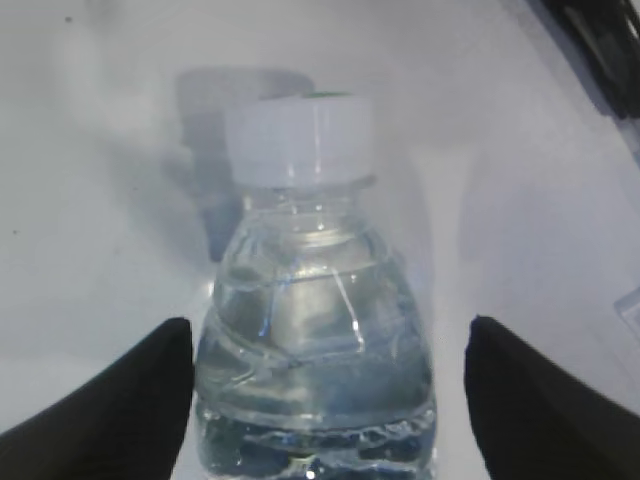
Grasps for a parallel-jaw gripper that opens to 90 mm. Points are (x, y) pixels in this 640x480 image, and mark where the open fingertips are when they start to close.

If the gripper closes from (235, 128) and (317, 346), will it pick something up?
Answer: No

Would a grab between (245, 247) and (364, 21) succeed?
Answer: Yes

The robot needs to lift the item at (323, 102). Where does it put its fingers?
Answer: [[297, 49], [310, 211]]

